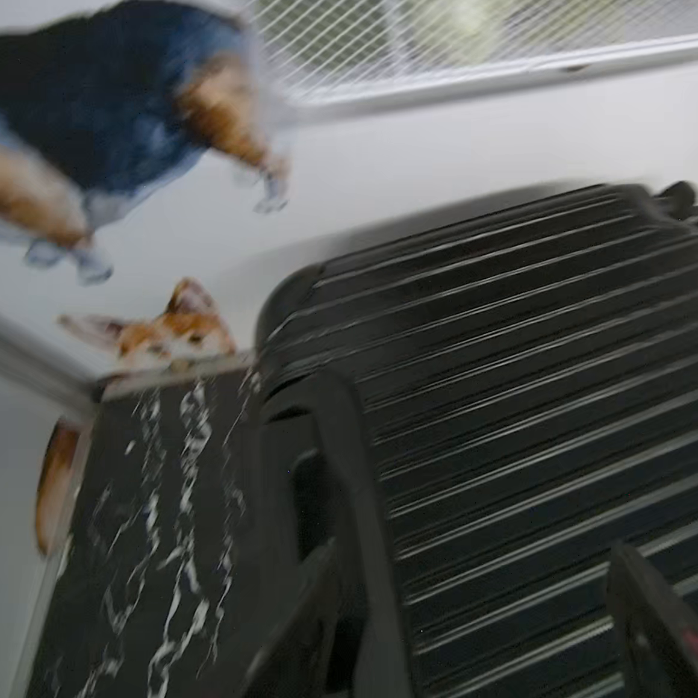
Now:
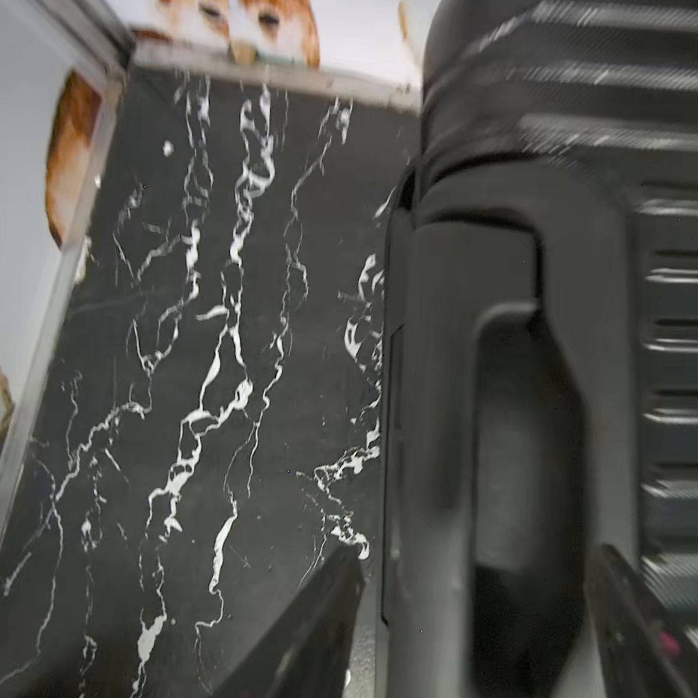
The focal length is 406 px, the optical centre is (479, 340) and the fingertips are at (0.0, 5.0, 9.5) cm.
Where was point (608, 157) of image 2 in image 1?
[334, 365]
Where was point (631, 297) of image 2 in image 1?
[359, 423]
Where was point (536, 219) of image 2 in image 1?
[309, 406]
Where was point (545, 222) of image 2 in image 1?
[313, 406]
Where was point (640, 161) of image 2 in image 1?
[348, 362]
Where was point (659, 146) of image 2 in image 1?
[352, 353]
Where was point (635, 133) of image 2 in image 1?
[341, 352]
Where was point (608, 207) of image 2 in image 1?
[340, 385]
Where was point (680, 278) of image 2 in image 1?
[378, 406]
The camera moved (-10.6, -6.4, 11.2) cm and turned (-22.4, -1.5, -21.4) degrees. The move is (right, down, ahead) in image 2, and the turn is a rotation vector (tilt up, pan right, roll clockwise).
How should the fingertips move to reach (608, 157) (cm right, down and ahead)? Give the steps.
Same point in image 1: (334, 365)
Lens distortion: small
Corrected for the turn = (334, 365) rotated by (22.4, 1.5, 21.4) degrees = (367, 147)
Disparity in x = 367 - 608 = -241 px
Pixels from centre = 367 - 479 = -112 px
Depth = (focal length × move right - pixels from centre × move ahead) / disparity = (406 × (-10.6) - (-112) × 11.2) / (-241) = (-4303.6 - (-1254.4)) / (-241) = -3049.2 / (-241) = 12.7 cm
Right of the camera ≈ 4.1 cm
Down from the camera ≈ -5.4 cm
From the fingertips = (right, down, depth) - fingertips = (4.1, -5.4, 12.7) - (0.0, 5.0, 9.5) = (4.1, -10.4, 3.2) cm
Between the fingers? no
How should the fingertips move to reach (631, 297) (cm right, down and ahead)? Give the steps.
Same point in image 1: (359, 423)
Lens distortion: small
Corrected for the turn = (359, 423) rotated by (22.4, 1.5, 21.4) degrees = (376, 217)
Disparity in x = 376 - 631 = -255 px
Pixels from centre = 376 - 479 = -103 px
Depth = (focal length × move right - pixels from centre × move ahead) / disparity = (406 × (-10.6) - (-103) × 11.2) / (-255) = (-4303.6 - (-1153.6)) / (-255) = -3150 / (-255) = 12.4 cm
Right of the camera = (x - centre x) × depth / focal length = (631 - 479) × 12.4 / 406 = 4.6 cm
Down from the camera = (y - centre y) × depth / focal length = (297 - 340) × 12.4 / 406 = -1.3 cm
From the fingertips = (right, down, depth) - fingertips = (4.6, -1.3, 12.4) - (0.0, 5.0, 9.5) = (4.6, -6.3, 2.9) cm
Between the fingers? no
